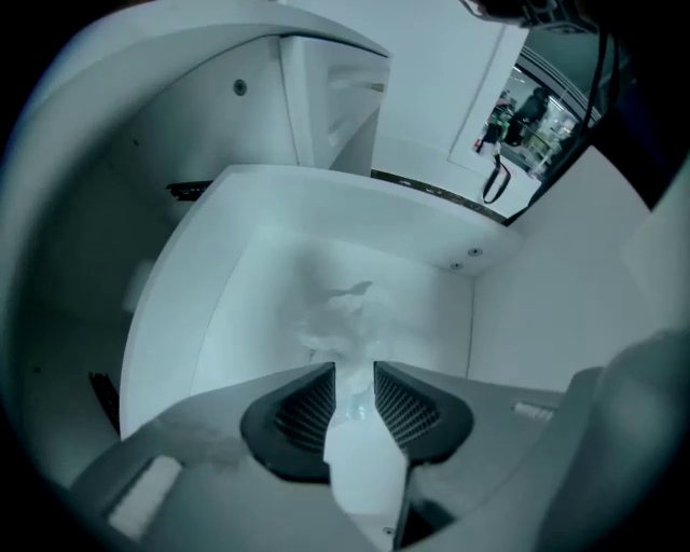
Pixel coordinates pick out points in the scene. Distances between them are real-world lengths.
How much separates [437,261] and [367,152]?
0.73 metres

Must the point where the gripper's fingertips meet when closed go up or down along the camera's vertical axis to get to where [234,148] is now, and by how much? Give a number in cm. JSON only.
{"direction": "up", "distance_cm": 18.9}

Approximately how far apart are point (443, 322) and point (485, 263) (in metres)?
0.08

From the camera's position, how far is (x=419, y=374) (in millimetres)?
76

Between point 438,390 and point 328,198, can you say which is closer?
point 438,390

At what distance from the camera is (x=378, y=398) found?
0.322ft

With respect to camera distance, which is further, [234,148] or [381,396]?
[234,148]

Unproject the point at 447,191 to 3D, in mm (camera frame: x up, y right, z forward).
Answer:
(612, 695, 954)

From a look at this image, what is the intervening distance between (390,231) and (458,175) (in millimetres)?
1143

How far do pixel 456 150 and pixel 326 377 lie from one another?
3.899 feet

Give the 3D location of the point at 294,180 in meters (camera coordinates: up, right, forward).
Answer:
(0.084, -0.046, 0.123)

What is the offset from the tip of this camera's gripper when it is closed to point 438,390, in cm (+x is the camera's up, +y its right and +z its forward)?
(0.5, 3.1, -5.3)

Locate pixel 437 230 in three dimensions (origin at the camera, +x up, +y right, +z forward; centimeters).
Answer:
(4.2, 7.6, 12.7)

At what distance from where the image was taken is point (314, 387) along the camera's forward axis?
0.266 ft

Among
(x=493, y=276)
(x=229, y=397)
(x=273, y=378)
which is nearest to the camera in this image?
(x=229, y=397)

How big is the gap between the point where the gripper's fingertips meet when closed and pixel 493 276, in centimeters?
16.0

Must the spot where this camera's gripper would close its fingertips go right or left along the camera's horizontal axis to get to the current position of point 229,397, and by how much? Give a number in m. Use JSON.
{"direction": "left", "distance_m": 0.061}

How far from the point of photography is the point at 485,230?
111 millimetres

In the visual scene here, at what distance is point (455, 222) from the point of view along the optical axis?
11.5 centimetres

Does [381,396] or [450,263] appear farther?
[450,263]

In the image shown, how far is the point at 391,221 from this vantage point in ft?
0.44

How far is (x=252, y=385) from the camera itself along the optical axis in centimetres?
6.7

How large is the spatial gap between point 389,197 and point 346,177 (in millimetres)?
38

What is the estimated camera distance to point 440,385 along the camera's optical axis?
61 mm

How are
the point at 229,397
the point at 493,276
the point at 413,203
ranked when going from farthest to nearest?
the point at 493,276 > the point at 413,203 > the point at 229,397

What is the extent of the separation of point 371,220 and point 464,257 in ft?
0.33

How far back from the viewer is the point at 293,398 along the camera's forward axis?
64 mm
